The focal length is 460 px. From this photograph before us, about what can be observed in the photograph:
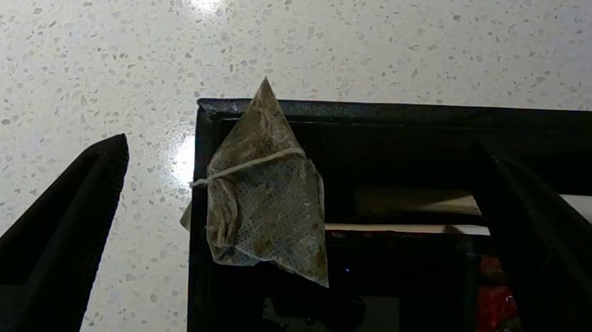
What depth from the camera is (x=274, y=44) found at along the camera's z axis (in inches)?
9.39

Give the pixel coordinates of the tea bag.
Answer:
(265, 195)

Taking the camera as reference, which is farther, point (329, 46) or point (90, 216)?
point (329, 46)

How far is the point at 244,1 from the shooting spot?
0.795 ft

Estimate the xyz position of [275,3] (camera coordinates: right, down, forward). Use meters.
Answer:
(-0.011, -0.087, 0.243)

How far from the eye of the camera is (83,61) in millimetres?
231

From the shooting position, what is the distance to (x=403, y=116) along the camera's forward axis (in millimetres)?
133

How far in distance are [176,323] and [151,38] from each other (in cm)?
14.5

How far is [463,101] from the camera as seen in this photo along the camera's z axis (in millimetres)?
238

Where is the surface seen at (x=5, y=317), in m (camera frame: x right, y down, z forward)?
(-0.044, 0.023, 0.065)

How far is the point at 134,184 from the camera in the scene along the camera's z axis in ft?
0.716

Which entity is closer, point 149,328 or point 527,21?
point 149,328

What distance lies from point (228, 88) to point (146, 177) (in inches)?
2.38

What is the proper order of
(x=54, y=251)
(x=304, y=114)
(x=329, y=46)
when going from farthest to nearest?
(x=329, y=46) → (x=304, y=114) → (x=54, y=251)

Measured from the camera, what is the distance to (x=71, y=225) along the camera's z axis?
0.085m

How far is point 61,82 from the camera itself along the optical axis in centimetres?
22.8

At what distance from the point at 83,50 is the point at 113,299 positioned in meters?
0.129

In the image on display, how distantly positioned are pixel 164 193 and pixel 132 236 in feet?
0.084
